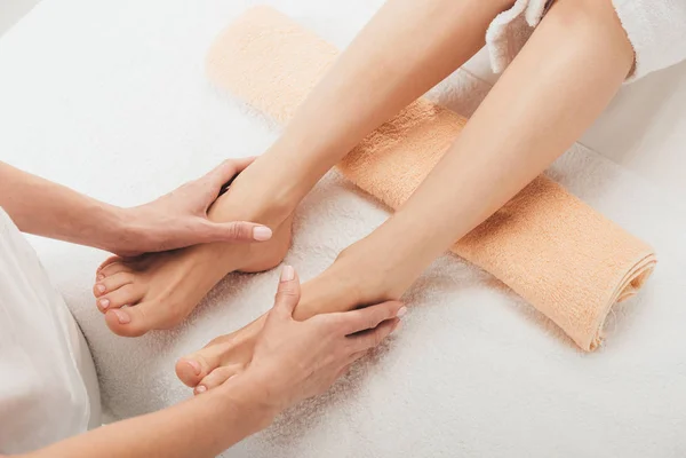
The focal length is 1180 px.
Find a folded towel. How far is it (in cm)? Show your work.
Location: (411, 148)
Endpoints: (222, 34), (623, 299)
Size in pixels = sqrt((623 - 222)^2 + (299 - 34)^2) = 481 px
Real size ≈ 47.0 cm
Depth = focal length * real size / size in pixels = 1180 * 47.0 / 481 = 115.3 cm
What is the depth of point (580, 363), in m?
1.10
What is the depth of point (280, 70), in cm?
128.3
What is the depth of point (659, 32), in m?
1.10
